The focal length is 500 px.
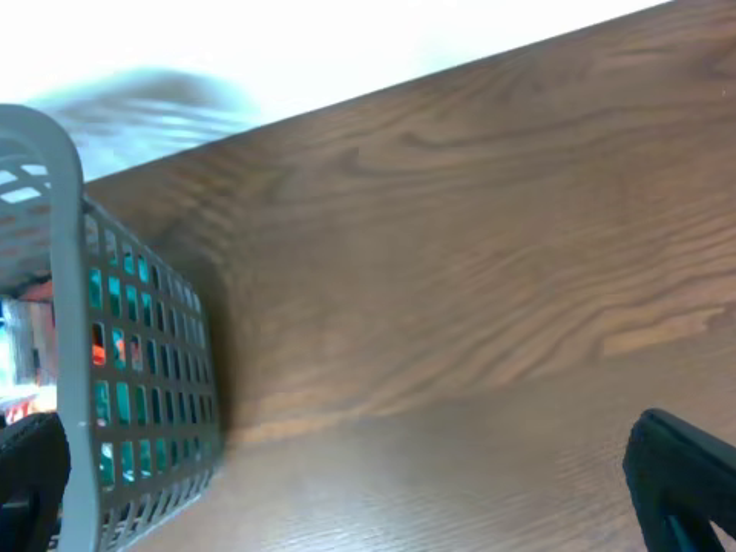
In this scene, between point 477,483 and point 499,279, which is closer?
point 477,483

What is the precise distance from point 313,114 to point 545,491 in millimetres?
464

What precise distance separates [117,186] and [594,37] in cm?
58.3

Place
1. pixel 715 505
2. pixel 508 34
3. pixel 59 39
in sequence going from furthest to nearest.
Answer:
pixel 508 34 → pixel 59 39 → pixel 715 505

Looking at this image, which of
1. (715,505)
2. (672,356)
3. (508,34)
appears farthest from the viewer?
(508,34)

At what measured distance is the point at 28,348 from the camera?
0.381 metres

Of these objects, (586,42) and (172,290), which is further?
(586,42)

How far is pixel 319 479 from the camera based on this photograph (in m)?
0.479

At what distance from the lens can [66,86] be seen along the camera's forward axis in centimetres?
46.0

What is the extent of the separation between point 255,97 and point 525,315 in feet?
1.202

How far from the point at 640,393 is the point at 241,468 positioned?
38.5 centimetres

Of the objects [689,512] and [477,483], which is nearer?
[689,512]

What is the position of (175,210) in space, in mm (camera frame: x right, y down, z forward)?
(-227, -77, 579)

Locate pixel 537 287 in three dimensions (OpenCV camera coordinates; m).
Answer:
(0.167, 0.011, 0.496)

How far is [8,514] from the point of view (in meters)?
0.082

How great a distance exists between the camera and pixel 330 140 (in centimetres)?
57.2

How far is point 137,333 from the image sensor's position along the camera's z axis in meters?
0.342

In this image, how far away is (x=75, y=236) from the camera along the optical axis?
26.2 centimetres

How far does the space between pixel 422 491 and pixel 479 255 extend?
235 millimetres

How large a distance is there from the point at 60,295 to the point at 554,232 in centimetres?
43.5

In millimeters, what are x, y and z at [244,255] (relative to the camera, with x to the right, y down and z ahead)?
(-137, -23, 551)

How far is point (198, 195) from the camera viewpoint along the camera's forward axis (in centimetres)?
58.0

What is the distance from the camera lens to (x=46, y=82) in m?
0.450
